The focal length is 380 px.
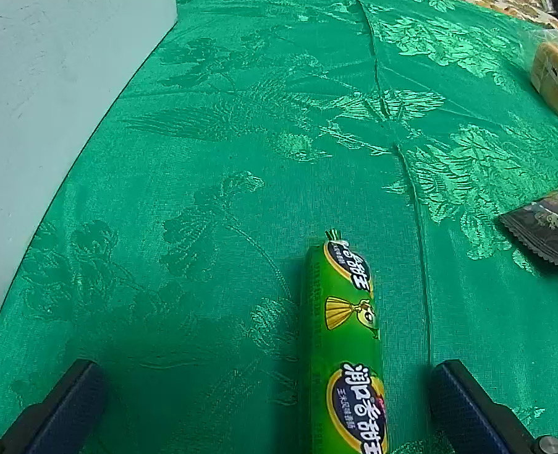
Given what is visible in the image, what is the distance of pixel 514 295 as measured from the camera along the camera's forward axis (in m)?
0.13

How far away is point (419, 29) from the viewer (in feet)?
0.99

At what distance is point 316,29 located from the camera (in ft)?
0.92

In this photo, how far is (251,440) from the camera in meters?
0.10

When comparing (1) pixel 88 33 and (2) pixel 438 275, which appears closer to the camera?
(2) pixel 438 275

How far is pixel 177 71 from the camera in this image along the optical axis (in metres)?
0.23

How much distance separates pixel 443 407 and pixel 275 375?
0.169ft

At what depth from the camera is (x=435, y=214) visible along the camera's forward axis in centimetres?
15.3

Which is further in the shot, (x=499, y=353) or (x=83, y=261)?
(x=83, y=261)

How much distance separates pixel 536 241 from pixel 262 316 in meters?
0.12

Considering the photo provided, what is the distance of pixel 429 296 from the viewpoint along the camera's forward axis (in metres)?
0.13

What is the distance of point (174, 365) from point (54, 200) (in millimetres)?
100

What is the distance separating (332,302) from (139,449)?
0.233 feet

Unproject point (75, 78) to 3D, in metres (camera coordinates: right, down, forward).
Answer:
(-0.099, -0.075, 0.160)

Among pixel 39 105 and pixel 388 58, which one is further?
pixel 388 58

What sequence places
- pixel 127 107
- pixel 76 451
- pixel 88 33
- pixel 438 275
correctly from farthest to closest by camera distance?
pixel 127 107, pixel 88 33, pixel 438 275, pixel 76 451

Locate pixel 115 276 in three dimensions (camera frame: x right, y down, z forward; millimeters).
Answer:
(-60, 17, 129)

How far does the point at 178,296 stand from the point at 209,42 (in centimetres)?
21.3

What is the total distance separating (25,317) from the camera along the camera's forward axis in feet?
0.38

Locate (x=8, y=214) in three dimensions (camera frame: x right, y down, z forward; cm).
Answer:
(-10.5, -0.7, 12.2)

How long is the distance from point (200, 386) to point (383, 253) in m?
0.08

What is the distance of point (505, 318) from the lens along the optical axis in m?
0.12

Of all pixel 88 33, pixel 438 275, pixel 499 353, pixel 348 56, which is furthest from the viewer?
pixel 348 56
